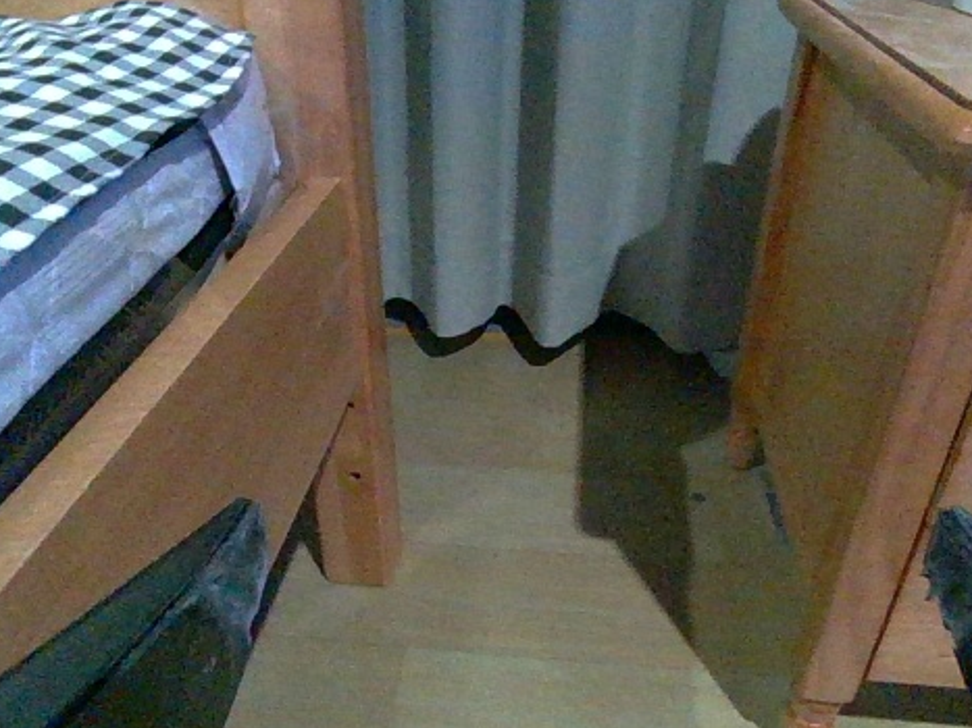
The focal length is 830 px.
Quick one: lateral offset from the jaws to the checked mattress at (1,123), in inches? left 8.5
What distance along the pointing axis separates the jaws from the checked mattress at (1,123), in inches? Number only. 10.0
